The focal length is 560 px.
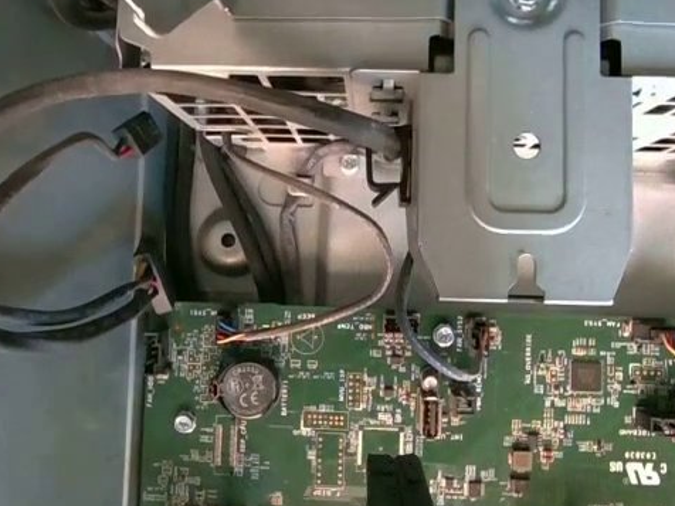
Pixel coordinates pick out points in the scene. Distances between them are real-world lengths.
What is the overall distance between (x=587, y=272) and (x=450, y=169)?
0.04 metres

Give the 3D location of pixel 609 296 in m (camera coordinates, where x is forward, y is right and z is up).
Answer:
(0.124, 0.061, -0.010)

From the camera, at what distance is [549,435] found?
20.4 centimetres

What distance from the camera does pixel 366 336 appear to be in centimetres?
20.8

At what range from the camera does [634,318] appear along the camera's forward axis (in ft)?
0.67

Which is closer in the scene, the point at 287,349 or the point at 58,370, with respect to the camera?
the point at 58,370

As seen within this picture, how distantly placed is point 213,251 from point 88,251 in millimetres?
62

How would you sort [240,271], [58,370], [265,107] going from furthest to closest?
1. [240,271]
2. [58,370]
3. [265,107]

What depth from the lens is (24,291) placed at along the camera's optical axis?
13.8 centimetres

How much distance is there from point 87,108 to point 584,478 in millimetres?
206

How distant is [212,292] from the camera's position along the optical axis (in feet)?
0.76

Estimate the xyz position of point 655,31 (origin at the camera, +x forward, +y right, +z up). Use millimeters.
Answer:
(125, 74, 51)

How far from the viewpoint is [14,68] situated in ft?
0.44

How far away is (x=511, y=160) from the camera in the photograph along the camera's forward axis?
12.5cm

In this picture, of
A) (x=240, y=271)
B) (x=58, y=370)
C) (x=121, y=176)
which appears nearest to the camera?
(x=58, y=370)

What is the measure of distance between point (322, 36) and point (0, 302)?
96mm

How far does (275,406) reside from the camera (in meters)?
0.21

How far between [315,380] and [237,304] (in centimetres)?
4.1

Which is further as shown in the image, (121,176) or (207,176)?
(207,176)

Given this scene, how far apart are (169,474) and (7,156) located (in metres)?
0.14

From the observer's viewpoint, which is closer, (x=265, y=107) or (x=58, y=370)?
(x=265, y=107)

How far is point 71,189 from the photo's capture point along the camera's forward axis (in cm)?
15.9

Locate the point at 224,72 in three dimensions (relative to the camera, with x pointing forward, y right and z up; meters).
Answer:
(0.134, -0.027, 0.044)
